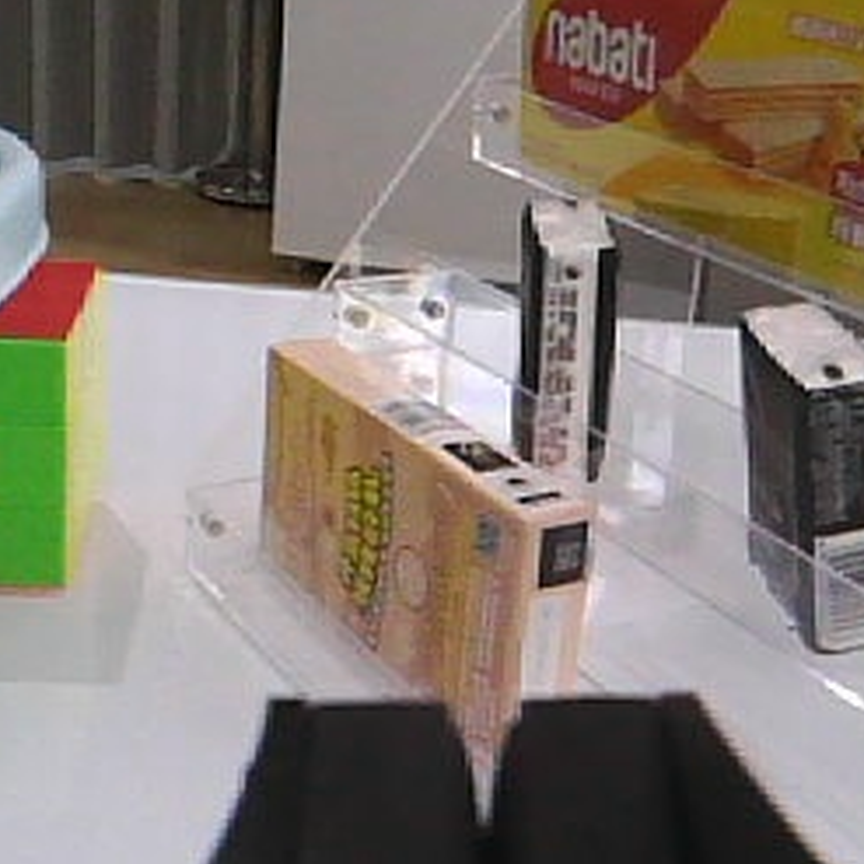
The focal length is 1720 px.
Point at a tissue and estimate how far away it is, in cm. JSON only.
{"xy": [816, 466], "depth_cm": 40.3}
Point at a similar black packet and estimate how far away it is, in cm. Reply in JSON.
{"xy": [564, 341], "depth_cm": 49.8}
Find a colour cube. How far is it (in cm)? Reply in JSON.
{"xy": [12, 421], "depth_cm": 55.4}
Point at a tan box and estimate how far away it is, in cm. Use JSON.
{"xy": [397, 543], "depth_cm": 51.3}
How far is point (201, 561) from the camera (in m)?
0.598
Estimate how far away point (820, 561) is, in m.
0.412
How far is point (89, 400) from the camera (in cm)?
60.2
